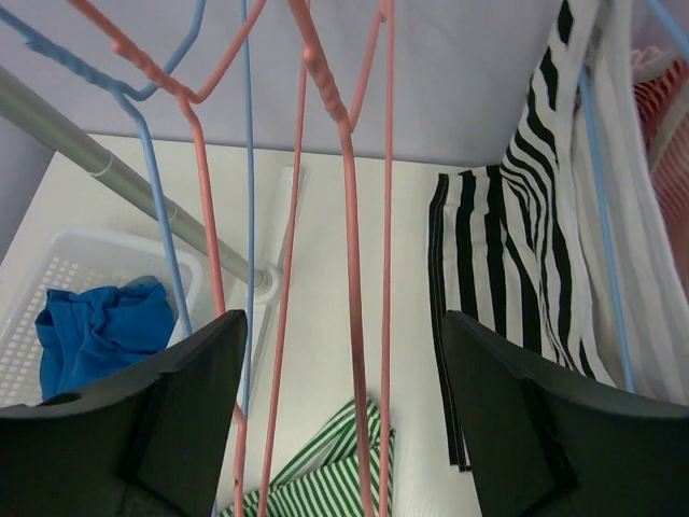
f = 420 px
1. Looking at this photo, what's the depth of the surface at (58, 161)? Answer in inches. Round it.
31
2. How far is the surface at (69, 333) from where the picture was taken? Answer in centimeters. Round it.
53
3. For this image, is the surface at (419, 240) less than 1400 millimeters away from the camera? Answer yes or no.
yes
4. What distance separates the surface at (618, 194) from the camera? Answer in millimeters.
224
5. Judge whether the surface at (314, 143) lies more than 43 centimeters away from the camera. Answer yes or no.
yes
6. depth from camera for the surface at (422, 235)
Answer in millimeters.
580
